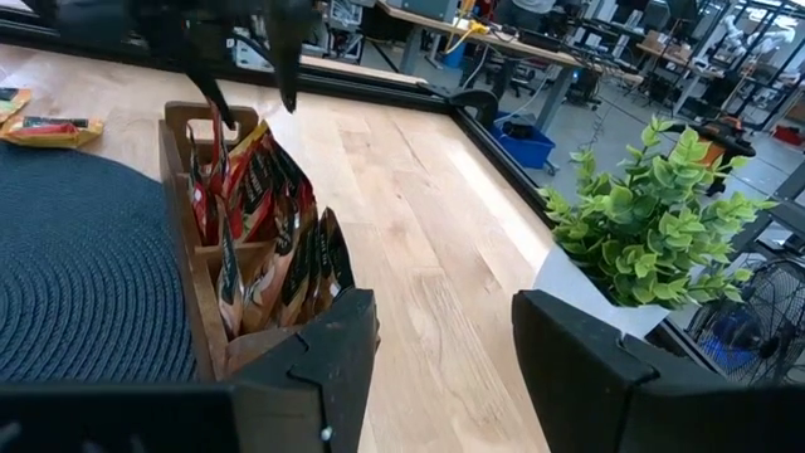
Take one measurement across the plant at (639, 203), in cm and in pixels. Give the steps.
True span ≈ 12.2 cm
Opposite edges: (584, 152), (740, 297)
Span in the image = √((740 − 584)² + (297 − 152)²) = 213 px
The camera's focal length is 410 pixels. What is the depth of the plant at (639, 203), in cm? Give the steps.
Distance from the camera = focal length × true span / span in the image = 410 × 12.2 / 213 = 23.5 cm
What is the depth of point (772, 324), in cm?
131.4
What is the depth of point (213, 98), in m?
0.280
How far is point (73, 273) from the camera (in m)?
0.240
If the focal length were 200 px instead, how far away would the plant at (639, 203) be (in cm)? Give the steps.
Distance from the camera = focal length × true span / span in the image = 200 × 12.2 / 213 = 11.5 cm
